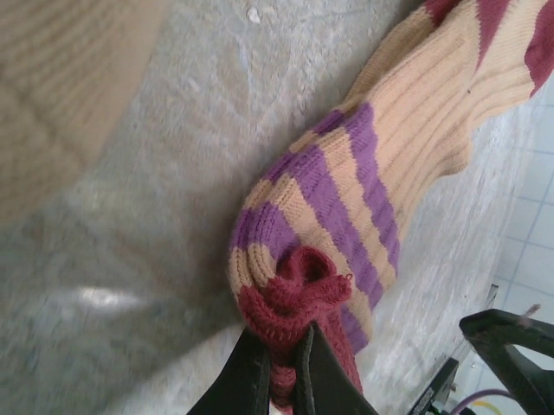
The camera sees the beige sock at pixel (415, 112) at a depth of 12.5 centimetres.
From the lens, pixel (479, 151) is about 24.5 centimetres away.
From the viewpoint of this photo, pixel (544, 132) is 46.0 centimetres away.
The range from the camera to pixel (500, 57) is 16.5 centimetres.
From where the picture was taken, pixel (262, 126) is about 8.8 centimetres away.
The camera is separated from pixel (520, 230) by 51.1 centimetres.
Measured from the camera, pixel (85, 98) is 5.8 centimetres away.
